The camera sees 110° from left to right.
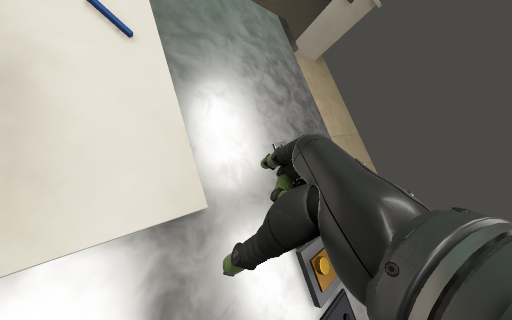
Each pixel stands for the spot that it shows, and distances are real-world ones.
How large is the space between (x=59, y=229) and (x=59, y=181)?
57mm

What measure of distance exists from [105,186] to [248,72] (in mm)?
471

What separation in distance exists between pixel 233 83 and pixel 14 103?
38.9 cm

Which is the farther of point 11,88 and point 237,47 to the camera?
point 237,47

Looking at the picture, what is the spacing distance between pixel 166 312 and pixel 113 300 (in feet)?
0.230

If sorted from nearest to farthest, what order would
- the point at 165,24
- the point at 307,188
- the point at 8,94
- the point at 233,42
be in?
1. the point at 307,188
2. the point at 8,94
3. the point at 165,24
4. the point at 233,42

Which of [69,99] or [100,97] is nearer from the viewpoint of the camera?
[69,99]

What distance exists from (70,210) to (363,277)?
303 mm

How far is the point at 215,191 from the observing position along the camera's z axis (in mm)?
358

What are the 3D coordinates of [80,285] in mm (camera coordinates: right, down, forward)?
(-209, 150, 216)

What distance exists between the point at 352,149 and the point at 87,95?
330.1cm

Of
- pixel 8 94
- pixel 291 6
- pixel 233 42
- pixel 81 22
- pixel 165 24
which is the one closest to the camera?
pixel 8 94

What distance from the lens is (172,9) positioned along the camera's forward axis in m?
0.460

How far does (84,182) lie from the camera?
23.3cm

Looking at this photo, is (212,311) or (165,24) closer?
(212,311)

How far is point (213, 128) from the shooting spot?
408mm

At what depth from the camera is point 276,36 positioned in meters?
0.755

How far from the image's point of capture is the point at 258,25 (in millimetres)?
697

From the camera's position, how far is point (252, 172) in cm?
43.0

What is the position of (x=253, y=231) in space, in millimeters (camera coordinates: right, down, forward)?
(-5, 149, 377)

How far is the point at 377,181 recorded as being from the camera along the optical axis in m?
0.080

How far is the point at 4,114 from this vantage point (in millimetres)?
213

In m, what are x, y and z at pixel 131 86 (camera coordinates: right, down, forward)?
(-0.213, -0.126, 0.310)
